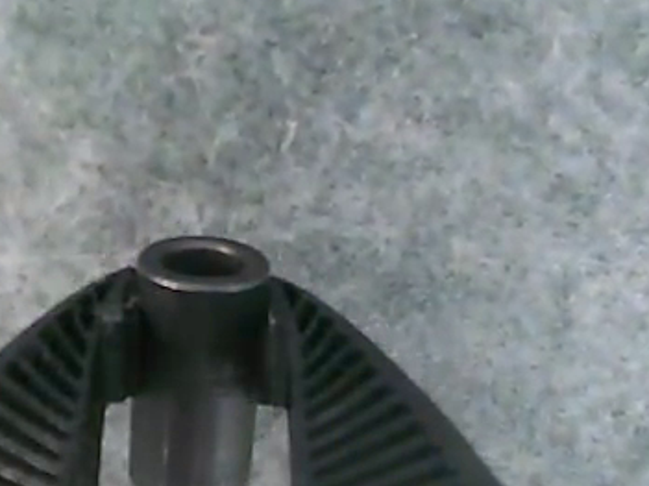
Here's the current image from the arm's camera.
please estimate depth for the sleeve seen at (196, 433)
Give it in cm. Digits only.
11.9
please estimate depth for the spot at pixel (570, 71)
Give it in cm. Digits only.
14.0
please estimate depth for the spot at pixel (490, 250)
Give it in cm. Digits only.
14.3
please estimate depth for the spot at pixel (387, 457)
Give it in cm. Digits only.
9.3
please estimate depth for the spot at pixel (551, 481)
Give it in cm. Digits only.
15.1
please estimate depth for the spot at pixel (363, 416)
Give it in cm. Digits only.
9.9
